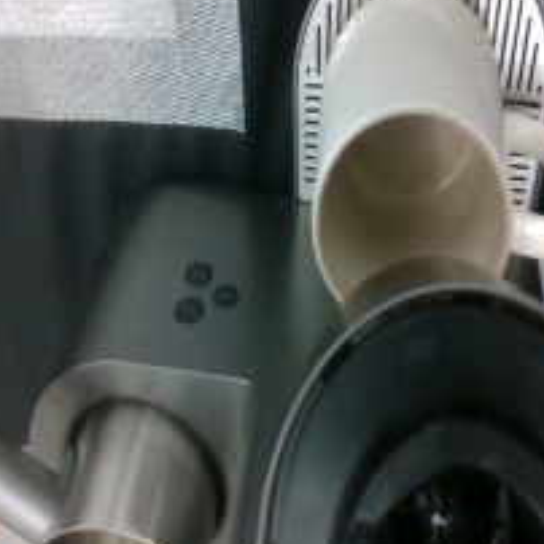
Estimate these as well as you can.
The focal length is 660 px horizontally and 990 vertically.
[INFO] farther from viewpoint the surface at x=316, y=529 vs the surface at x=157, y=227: The surface at x=157, y=227
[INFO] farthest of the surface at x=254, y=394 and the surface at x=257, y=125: The surface at x=257, y=125
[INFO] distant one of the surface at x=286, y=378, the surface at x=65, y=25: The surface at x=65, y=25
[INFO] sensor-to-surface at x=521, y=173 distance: 15.5 inches
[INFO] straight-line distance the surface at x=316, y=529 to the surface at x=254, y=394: 6.7 inches
